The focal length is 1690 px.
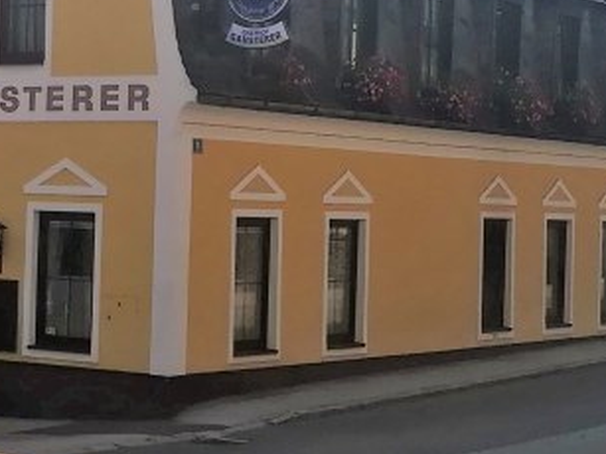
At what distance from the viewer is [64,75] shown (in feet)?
69.3

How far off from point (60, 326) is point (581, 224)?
38.4 feet

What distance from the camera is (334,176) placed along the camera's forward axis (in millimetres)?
23044

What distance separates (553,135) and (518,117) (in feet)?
4.04

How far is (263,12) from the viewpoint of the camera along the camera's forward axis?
66.0ft

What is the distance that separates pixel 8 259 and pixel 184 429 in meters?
3.60

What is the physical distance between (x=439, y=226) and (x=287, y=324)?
14.0ft

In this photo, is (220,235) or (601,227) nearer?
(220,235)

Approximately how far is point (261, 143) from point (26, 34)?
340cm

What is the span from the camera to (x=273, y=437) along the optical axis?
1909 cm

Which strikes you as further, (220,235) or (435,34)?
(435,34)

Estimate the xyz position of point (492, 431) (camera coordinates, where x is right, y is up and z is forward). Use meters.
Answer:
(2.17, -2.35, 19.91)

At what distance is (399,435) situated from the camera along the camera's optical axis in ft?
63.8

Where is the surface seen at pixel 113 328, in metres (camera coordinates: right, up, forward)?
(-2.31, -1.25, 20.59)

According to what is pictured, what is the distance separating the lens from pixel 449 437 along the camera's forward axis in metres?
19.4

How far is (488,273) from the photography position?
27260mm

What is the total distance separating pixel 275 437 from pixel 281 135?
14.7ft

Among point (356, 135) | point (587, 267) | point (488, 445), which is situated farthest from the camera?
point (587, 267)

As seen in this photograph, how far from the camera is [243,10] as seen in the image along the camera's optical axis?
20.4 m

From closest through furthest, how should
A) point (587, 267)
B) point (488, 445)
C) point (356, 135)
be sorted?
point (488, 445) → point (356, 135) → point (587, 267)

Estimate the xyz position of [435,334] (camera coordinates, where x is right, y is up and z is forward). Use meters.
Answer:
(1.96, -1.60, 25.60)

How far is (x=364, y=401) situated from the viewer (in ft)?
71.7

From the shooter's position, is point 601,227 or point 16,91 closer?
point 16,91
